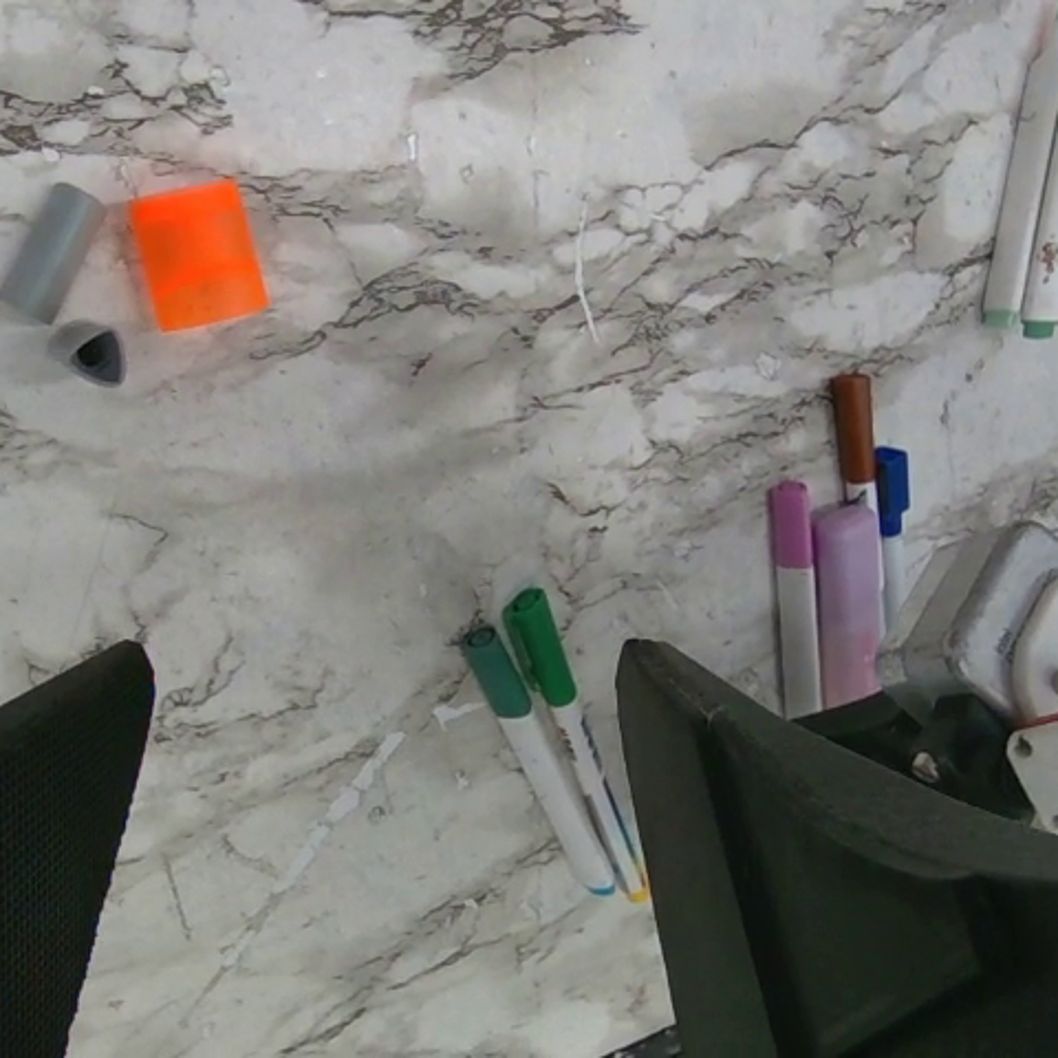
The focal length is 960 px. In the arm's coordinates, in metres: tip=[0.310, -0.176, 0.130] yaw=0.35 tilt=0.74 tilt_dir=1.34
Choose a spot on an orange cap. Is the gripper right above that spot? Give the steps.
Orange cap: at (190, 225)
Spot straight below the gripper: (196, 501)
Error right in the image ~ -0.001 m
Error up in the image ~ 0.068 m
Image right, in the arm's axes = (cos(yaw), sin(yaw)) = (cos(0.35), sin(0.35)) = (0.939, 0.343)
Image up, in the arm's axes = (-sin(yaw), cos(yaw)) = (-0.343, 0.939)
Move = error right * image right + error up * image up = -0.001 * (0.939, 0.343) + 0.068 * (-0.343, 0.939) = (-0.024, 0.064) m
Target = tip + move = (0.310, -0.176) + (-0.024, 0.064) = (0.286, -0.112) m
Length of the move = sqrt((-0.024)**2 + 0.064**2) = 0.068 m
Lined up (within 0.02 m)? 0.068 >= 0.02, so no
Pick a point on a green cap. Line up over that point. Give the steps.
Green cap: at (527, 616)
Spot straight below the gripper: (196, 501)
Error right in the image ~ 0.097 m
Error up in the image ~ -0.045 m
Image right, in the arm's axes = (cos(yaw), sin(yaw)) = (cos(0.35), sin(0.35)) = (0.939, 0.343)
Image up, in the arm's axes = (-sin(yaw), cos(yaw)) = (-0.343, 0.939)
Move = error right * image right + error up * image up = 0.097 * (0.939, 0.343) + (-0.045) * (-0.343, 0.939) = (0.107, -0.009) m
Target = tip + move = (0.310, -0.176) + (0.107, -0.009) = (0.417, -0.185) m
Length of the move = sqrt(0.107**2 + (-0.009)**2) = 0.107 m
Already lined up (within 0.02 m)? 0.107 >= 0.02, so no
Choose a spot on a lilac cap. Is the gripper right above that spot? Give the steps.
Lilac cap: at (794, 552)
Spot straight below the gripper: (196, 501)
Error right in the image ~ 0.209 m
Error up in the image ~ -0.039 m
Image right, in the arm's axes = (cos(yaw), sin(yaw)) = (cos(0.35), sin(0.35)) = (0.939, 0.343)
Image up, in the arm's axes = (-sin(yaw), cos(yaw)) = (-0.343, 0.939)
Move = error right * image right + error up * image up = 0.209 * (0.939, 0.343) + (-0.039) * (-0.343, 0.939) = (0.210, 0.035) m
Target = tip + move = (0.310, -0.176) + (0.210, 0.035) = (0.520, -0.141) m
Length of the move = sqrt(0.210**2 + 0.035**2) = 0.213 m
Lined up (within 0.02 m)? 0.213 >= 0.02, so no
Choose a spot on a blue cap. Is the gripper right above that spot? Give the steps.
Blue cap: at (891, 461)
Spot straight below the gripper: (196, 501)
Error right in the image ~ 0.249 m
Error up in the image ~ -0.009 m (as if seen from straight overhead; perspective puts the point's pixel above the landing spot)
Image right, in the arm's axes = (cos(yaw), sin(yaw)) = (cos(0.35), sin(0.35)) = (0.939, 0.343)
Image up, in the arm's axes = (-sin(yaw), cos(yaw)) = (-0.343, 0.939)
Move = error right * image right + error up * image up = 0.249 * (0.939, 0.343) + (-0.009) * (-0.343, 0.939) = (0.237, 0.077) m
Target = tip + move = (0.310, -0.176) + (0.237, 0.077) = (0.547, -0.099) m
Length of the move = sqrt(0.237**2 + 0.077**2) = 0.249 m
Lined up (within 0.02 m)? 0.249 >= 0.02, so no
